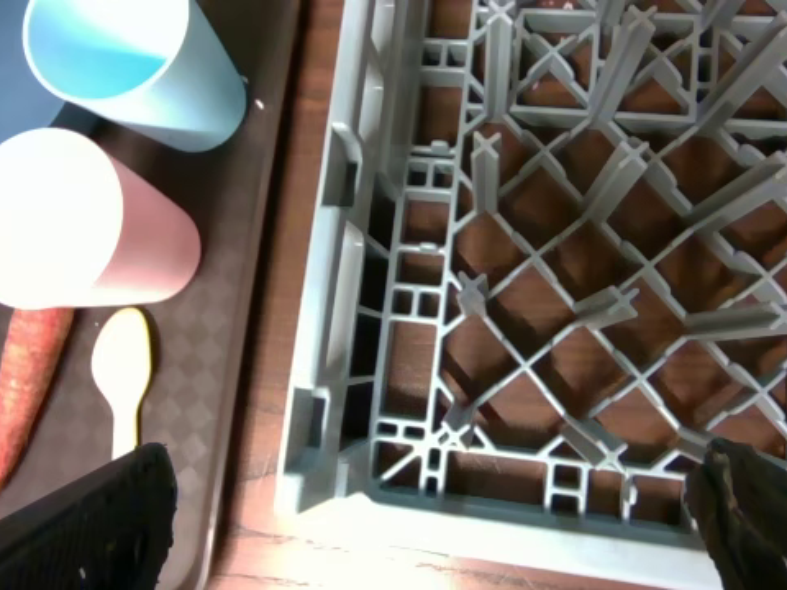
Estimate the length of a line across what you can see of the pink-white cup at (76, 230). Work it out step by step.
True size ≈ 7.3 cm
Endpoints: (73, 132), (80, 306)
Apparent size = sqrt((80 - 73)^2 + (306 - 132)^2) = 174 px
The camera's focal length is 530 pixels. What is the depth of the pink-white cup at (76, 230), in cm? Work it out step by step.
Distance from the camera = focal length * true size / apparent size = 530 * 7.3 / 174 = 22.2 cm
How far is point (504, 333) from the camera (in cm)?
27.9
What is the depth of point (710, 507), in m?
0.092
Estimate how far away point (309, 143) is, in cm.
30.2
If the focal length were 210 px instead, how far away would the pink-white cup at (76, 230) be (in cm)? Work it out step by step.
Distance from the camera = focal length * true size / apparent size = 210 * 7.3 / 174 = 8.8 cm
